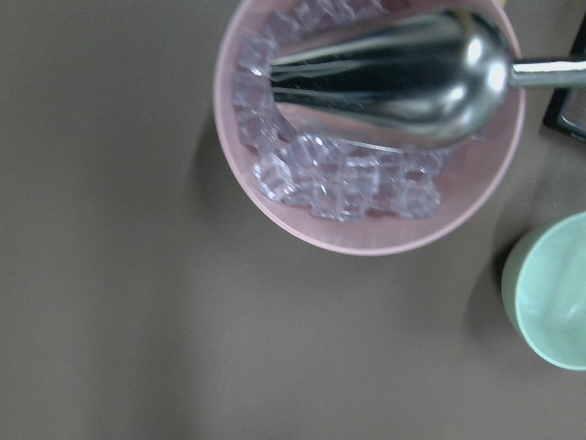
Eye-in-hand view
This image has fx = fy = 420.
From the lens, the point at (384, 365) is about thirty-nine centimetres away.
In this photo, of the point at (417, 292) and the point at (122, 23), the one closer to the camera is the point at (122, 23).
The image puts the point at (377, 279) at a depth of thirty-eight centimetres.
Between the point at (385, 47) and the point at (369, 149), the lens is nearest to the point at (385, 47).
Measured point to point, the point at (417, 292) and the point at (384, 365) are seven centimetres apart.
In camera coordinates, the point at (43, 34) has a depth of thirty-two centimetres.
